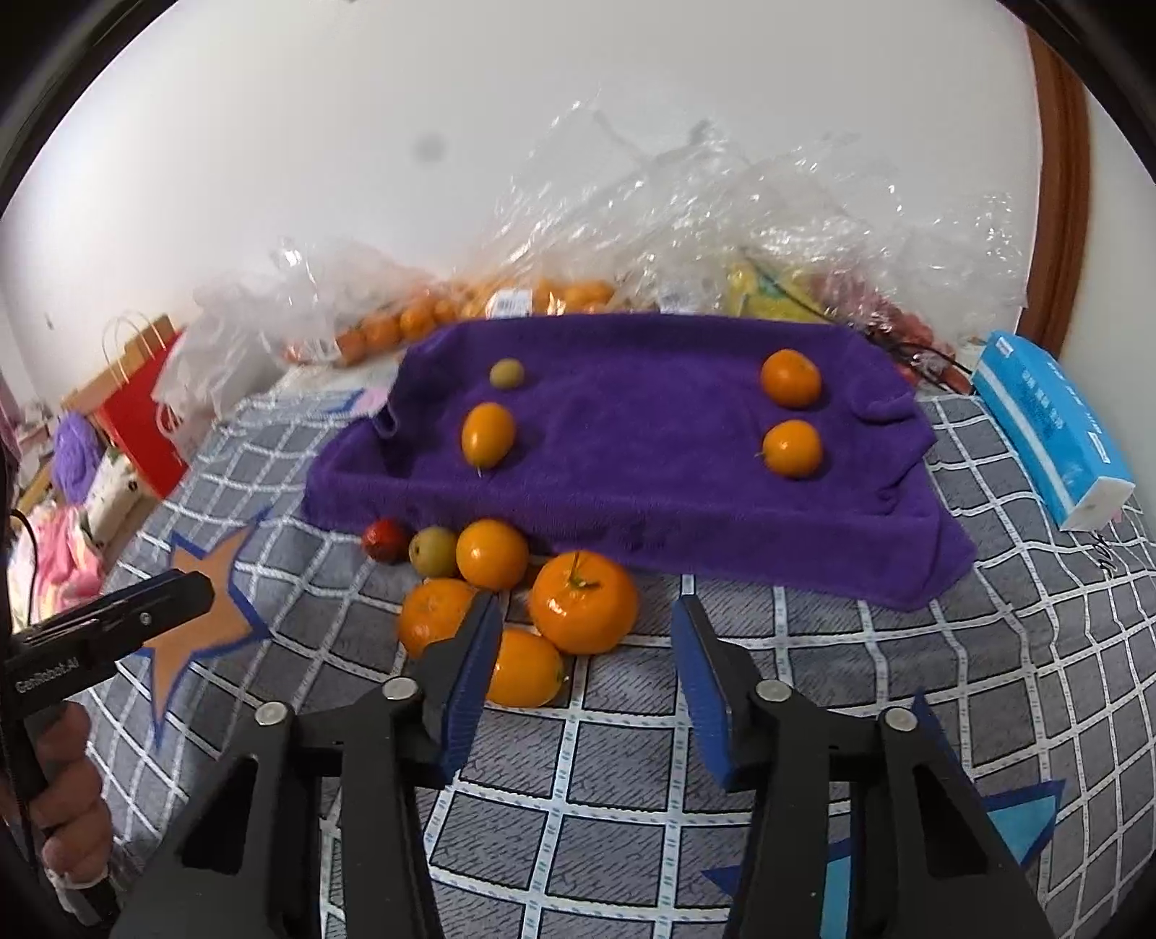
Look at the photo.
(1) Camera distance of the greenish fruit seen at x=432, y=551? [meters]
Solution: 0.204 m.
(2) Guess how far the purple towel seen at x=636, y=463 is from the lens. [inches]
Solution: 10.0 in.
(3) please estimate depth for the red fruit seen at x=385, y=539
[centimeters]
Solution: 21.6 cm.
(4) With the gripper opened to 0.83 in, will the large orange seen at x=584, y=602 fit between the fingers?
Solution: No.
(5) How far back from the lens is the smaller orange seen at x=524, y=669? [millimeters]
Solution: 155 mm.
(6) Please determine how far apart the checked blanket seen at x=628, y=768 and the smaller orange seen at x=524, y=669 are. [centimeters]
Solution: 5.5 cm.
